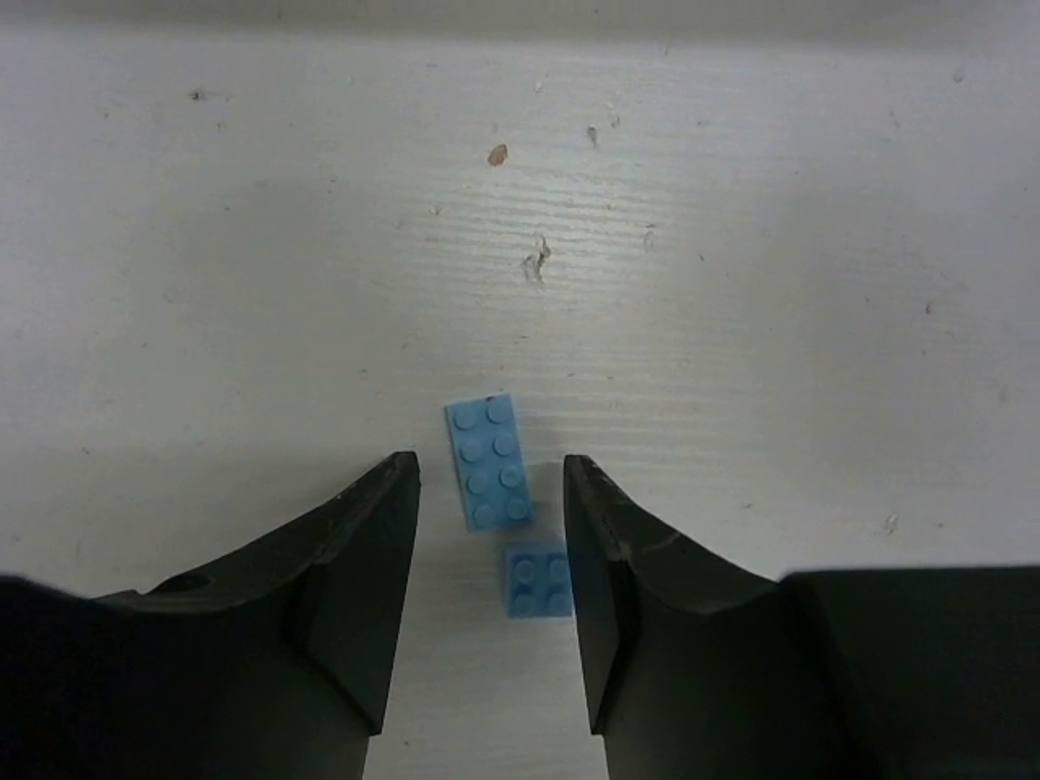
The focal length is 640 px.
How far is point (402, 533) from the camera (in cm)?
12.4
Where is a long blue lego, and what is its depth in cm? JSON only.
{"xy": [489, 463], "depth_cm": 15.4}
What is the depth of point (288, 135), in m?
0.15
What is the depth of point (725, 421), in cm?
16.5
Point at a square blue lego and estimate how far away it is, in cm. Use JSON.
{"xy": [537, 579], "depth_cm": 15.4}
